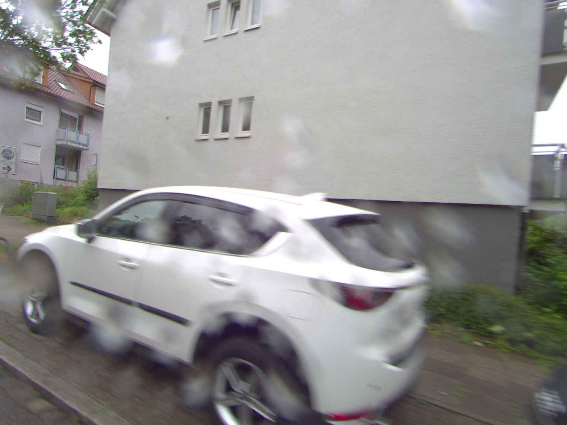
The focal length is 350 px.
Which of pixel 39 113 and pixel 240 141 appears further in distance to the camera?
pixel 39 113

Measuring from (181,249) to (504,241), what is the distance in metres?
5.90

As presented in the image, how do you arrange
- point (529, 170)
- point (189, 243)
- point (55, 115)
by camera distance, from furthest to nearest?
point (55, 115)
point (529, 170)
point (189, 243)

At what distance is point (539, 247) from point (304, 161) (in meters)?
6.83

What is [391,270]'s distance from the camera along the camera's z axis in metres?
2.19

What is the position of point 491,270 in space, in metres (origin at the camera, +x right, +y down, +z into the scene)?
(3.64, 0.99, 6.34)

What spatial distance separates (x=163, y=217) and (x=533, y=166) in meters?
6.89

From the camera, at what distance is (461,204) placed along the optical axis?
6.61m

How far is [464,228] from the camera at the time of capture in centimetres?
655

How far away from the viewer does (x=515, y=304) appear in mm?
5326

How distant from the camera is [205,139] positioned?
373 inches

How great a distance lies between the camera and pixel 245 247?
2426 millimetres

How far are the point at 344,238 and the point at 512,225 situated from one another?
5438 mm

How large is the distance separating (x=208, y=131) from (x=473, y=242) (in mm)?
7021

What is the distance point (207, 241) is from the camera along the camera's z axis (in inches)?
101

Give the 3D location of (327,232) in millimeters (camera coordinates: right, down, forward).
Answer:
(271, 123, 2209)

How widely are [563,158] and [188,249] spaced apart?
7163mm

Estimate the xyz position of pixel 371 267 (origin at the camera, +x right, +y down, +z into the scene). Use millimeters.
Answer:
(528, 321, 2141)

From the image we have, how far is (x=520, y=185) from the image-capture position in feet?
20.4

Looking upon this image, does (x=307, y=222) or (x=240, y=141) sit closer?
(x=307, y=222)

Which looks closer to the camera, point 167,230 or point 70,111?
point 167,230

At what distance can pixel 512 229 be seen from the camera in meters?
6.25

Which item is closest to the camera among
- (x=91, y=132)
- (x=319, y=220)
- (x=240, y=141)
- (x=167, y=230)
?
(x=319, y=220)
